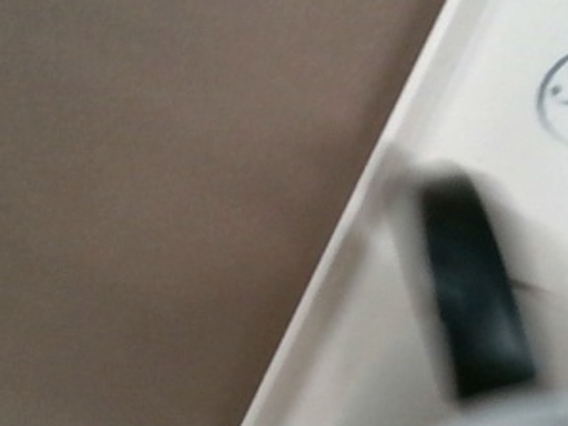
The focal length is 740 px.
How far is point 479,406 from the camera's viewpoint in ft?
0.398

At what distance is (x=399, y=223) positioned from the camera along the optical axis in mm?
183

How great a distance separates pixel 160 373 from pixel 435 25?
118 millimetres

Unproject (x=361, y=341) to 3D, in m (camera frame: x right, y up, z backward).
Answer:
(0.021, -0.034, -0.190)

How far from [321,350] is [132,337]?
54mm

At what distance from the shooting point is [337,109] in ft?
0.614

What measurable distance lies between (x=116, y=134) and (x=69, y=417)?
0.270 ft

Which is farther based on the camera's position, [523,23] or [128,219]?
[128,219]

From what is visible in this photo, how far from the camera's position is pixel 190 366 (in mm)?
205

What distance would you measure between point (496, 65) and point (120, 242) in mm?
107

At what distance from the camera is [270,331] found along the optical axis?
0.655 feet

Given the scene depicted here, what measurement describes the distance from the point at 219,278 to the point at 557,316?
8.9cm

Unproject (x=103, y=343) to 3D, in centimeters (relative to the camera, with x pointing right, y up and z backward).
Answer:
(-5.0, -3.6, -20.8)

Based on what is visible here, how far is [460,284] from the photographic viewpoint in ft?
0.407

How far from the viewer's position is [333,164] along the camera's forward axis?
0.622ft

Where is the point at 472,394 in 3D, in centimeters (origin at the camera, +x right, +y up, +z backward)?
(3.2, -3.1, -12.2)

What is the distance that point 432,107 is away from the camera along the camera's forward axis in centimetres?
17.8

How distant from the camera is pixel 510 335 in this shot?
121 millimetres

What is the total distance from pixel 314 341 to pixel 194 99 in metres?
0.069

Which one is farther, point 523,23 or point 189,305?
point 189,305
